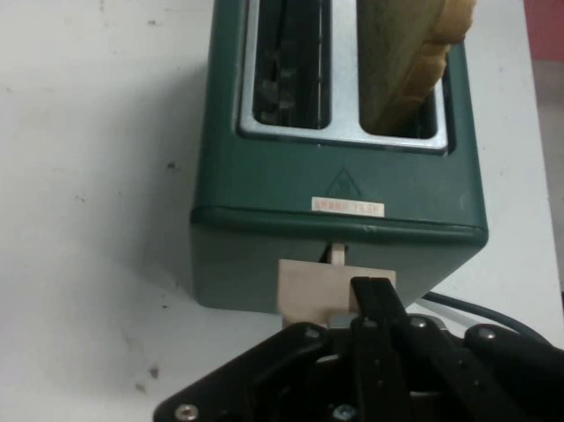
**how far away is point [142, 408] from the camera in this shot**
Roughly 31.8 cm

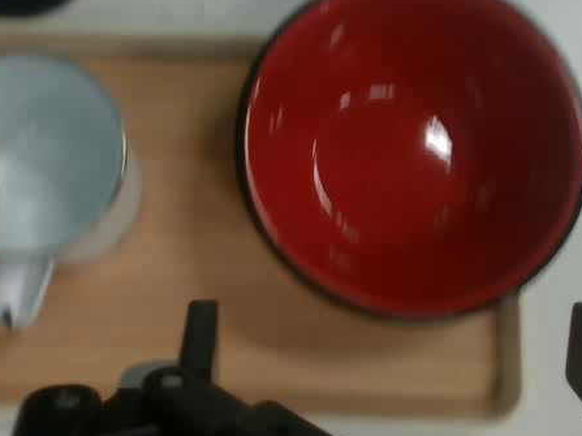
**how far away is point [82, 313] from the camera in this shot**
Roughly 38.0 cm

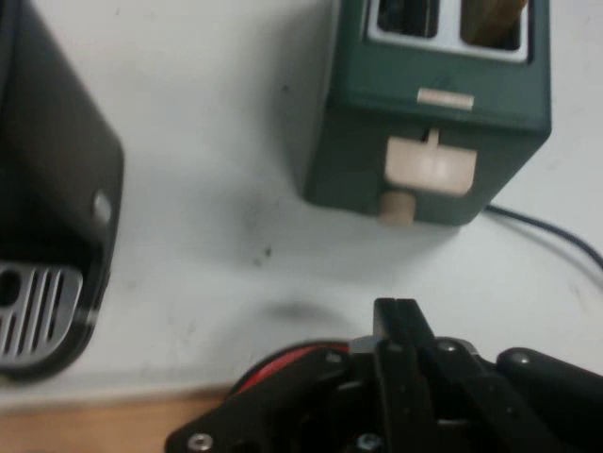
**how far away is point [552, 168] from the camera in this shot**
Roughly 47.5 cm

